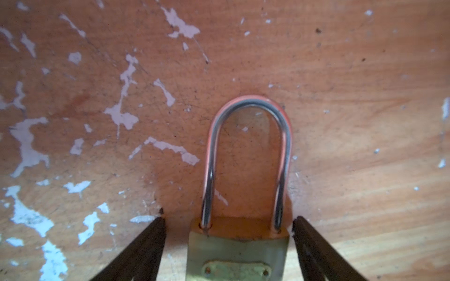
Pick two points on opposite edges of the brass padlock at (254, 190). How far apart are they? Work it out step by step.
True span ≈ 4.7 cm
Edges: (203, 186), (284, 193)
Span in pixels = sqrt((284 - 203)^2 + (193 - 186)^2) = 81 px
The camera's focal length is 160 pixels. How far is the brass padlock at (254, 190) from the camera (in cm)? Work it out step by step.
Distance = focal length * true span / span in pixels = 160 * 4.7 / 81 = 9.3 cm
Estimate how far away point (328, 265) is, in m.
0.06
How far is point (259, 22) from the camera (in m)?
0.08
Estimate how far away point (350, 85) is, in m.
0.09
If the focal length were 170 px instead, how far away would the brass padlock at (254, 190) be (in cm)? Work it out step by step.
Distance = focal length * true span / span in pixels = 170 * 4.7 / 81 = 9.9 cm
